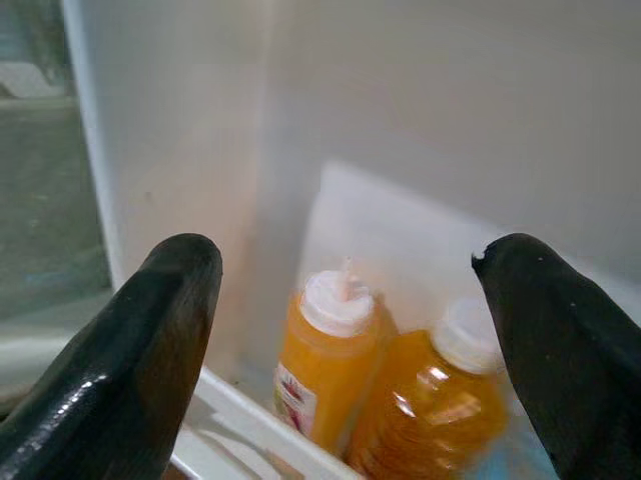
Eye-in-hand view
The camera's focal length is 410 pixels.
Measure the point at column 416, row 197 to the point at column 405, row 193, straight line. Give it in millimeters. around 7 millimetres
what is distance of the point at column 168, row 299 to the camera
Give it in millimeters. around 69 millimetres
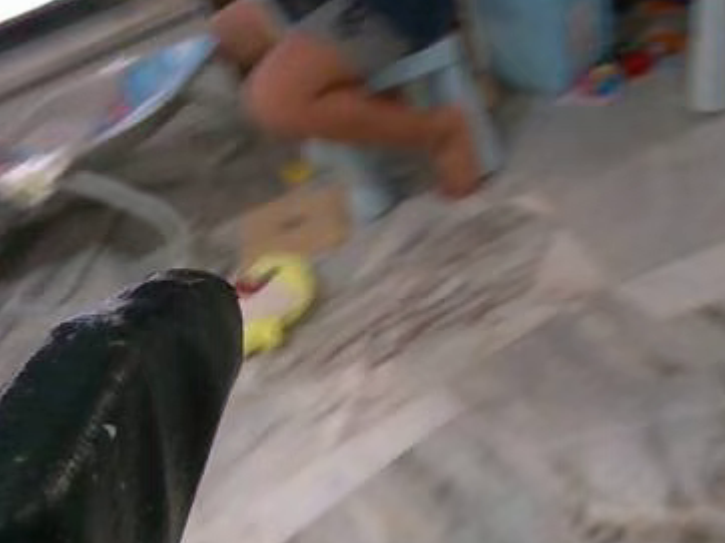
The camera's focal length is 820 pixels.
Measure the point at column 669, row 481 to the point at column 447, row 301, straight line. Give it in millimeters. around 459 millimetres
what is distance of the point at column 329, row 393 to the camera
Give it in millimeters. around 1199 millimetres
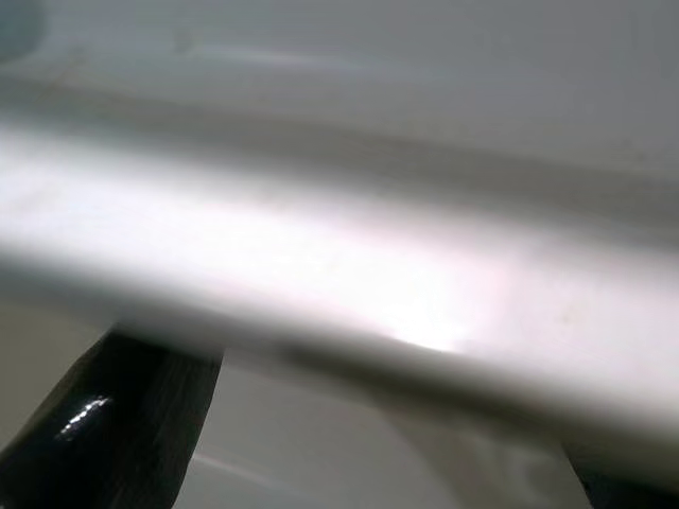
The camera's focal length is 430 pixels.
Measure the point at column 609, row 432 to the point at column 569, row 396, straight line. Give it in millimeters. around 7 millimetres
what is distance of the point at column 569, row 396 to the camera
Give it in millimeters. around 63 millimetres
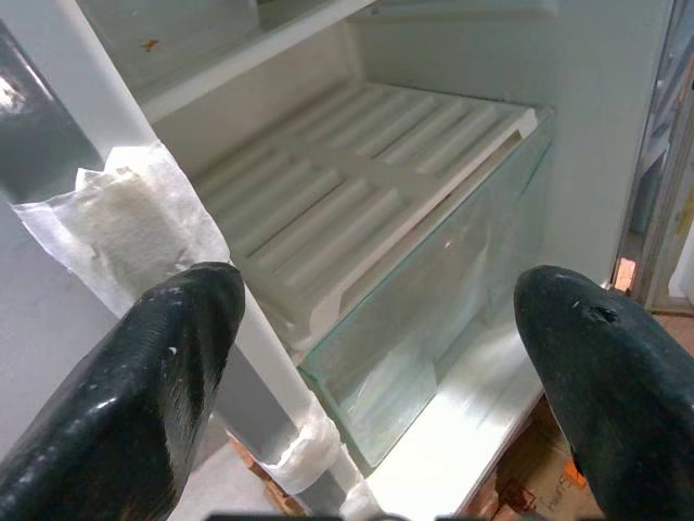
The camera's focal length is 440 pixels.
Measure the point at column 269, row 142 to the point at column 594, row 455, straight line. Give it in millimeters. around 445 millimetres
what is distance of the point at column 505, row 159 to the camera
Give it in millimeters. around 390 millimetres
